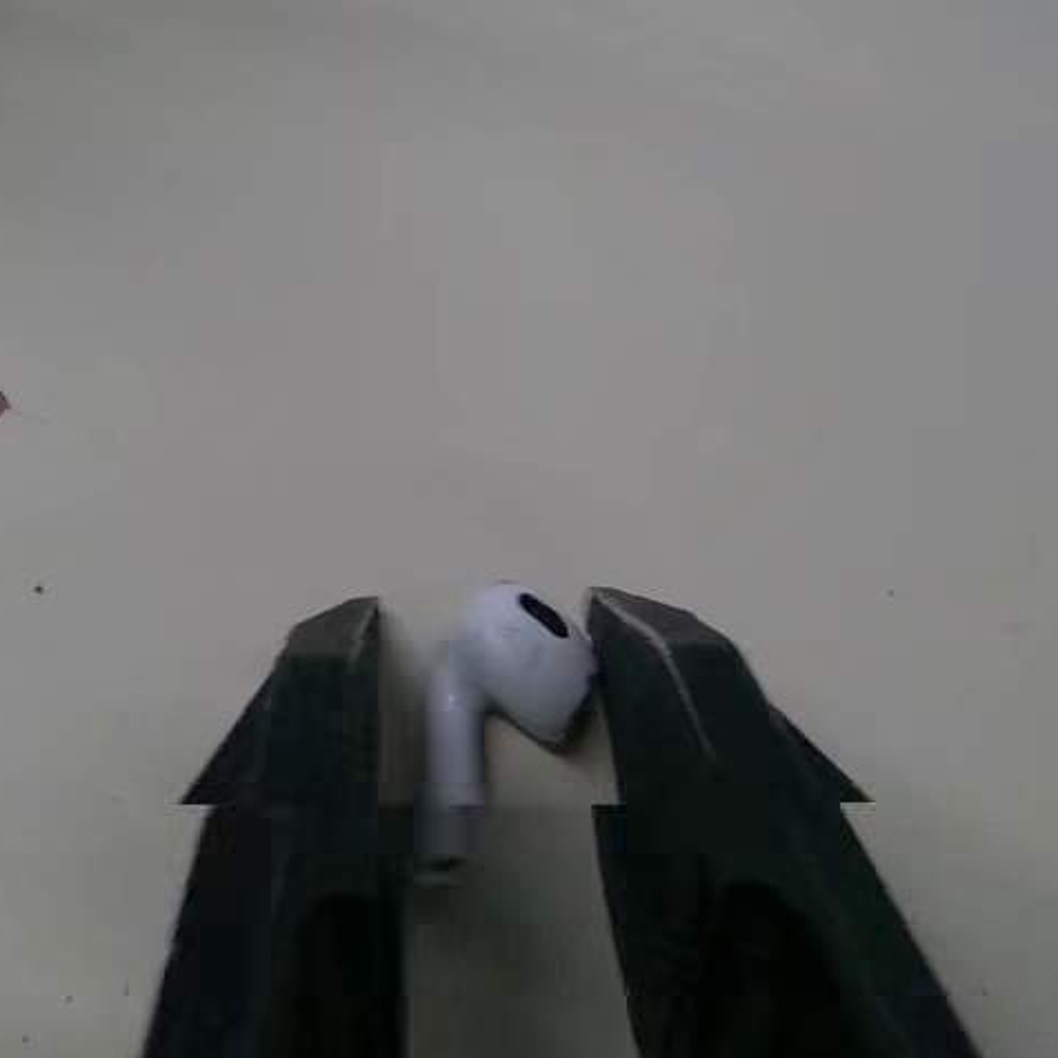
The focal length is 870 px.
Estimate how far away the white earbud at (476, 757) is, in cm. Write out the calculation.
True span: about 3.0 cm
Endpoints: (422, 870), (549, 607)
Apparent span = sqrt((549 - 422)^2 + (870 - 607)^2) = 292 px
Distance from the camera = focal length * true span / apparent span = 870 * 3.0 / 292 = 8.9 cm
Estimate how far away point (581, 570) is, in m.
0.106
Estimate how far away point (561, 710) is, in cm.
9.1
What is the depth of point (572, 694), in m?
0.091
